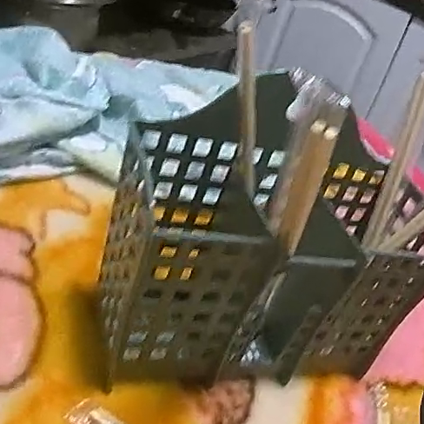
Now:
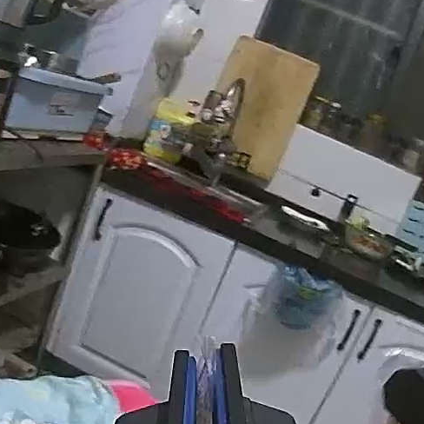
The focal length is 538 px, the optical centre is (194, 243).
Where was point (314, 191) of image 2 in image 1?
out of view
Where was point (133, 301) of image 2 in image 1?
[308, 71]
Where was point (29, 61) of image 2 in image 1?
out of view
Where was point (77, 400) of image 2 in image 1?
hidden
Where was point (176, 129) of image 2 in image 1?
out of view
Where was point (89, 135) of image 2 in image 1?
out of view
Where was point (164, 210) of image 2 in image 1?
out of view
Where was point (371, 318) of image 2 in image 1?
out of view
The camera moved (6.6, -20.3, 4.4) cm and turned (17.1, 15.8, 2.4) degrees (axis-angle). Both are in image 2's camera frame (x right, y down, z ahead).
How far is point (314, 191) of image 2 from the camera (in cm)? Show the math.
In image 1: out of view, so can't triangulate
Estimated depth ≈ 191.3 cm
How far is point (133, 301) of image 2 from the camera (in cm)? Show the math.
In image 1: (308, 71)
Lens distortion: too large to triangulate
Estimated depth ≈ 154.5 cm
